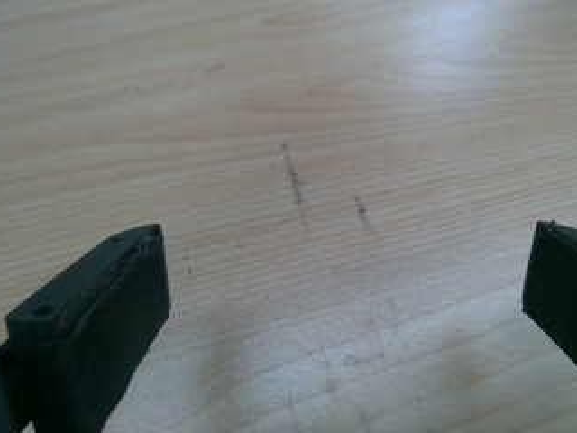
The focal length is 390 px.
Seen from the camera, pixel (x=325, y=175) lies at a depth of 15.1 centimetres.
The z-distance from the camera to pixel (x=563, y=412) is 10.5 centimetres.
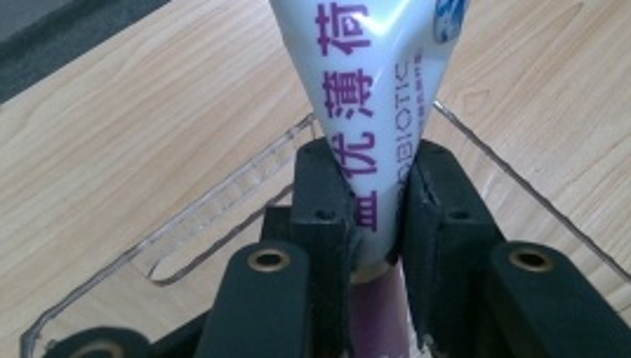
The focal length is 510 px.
Seen from the camera, pixel (x=368, y=144) lies at a depth of 8.6 centimetres.
The z-distance from the camera to pixel (x=281, y=62) is 28.8 centimetres.
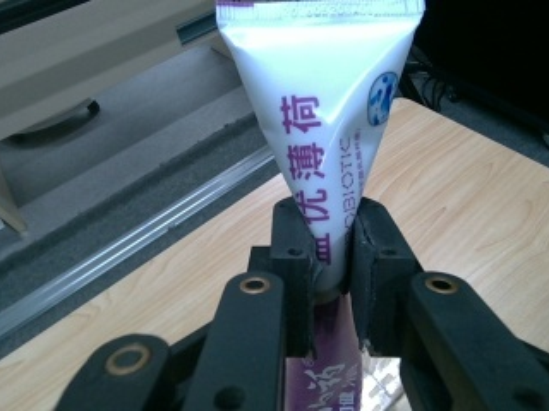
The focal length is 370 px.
Seen from the camera, pixel (x=81, y=142) lies at a depth of 161.7 centimetres.
The z-distance from the camera to pixel (x=536, y=137) is 126.9 centimetres.
